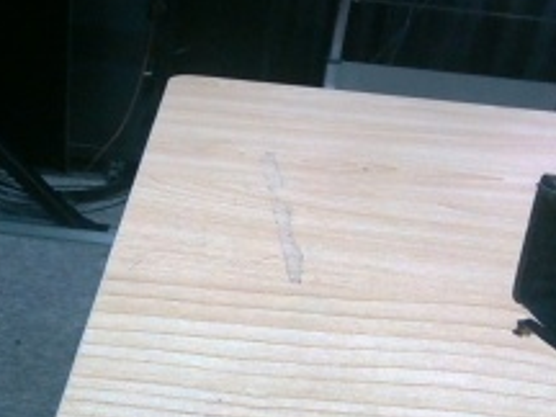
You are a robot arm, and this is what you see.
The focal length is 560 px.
Question: How far away from the viewer does the spot at column 27, row 14 sit?
a. 3.7 feet
b. 1.8 feet
Answer: a

Question: Checking: how far is the spot at column 395, row 11 from the spot at column 117, row 42?
a. 6.2 feet
b. 3.6 feet
c. 2.1 feet
Answer: c

Question: Looking at this photo, what's the depth of the spot at column 117, row 42?
a. 4.0 feet
b. 2.2 feet
Answer: a

Question: Check whether the distance from the camera to the spot at column 395, row 11 is below 1.8 feet.
a. No
b. Yes
Answer: a

Question: Please verify whether the lens is less than 6.3 feet from the spot at column 57, row 155.
a. No
b. Yes
Answer: b

Question: Now find how far the spot at column 27, row 14 is from the spot at column 75, row 111.
a. 0.5 feet
b. 0.8 feet
Answer: b

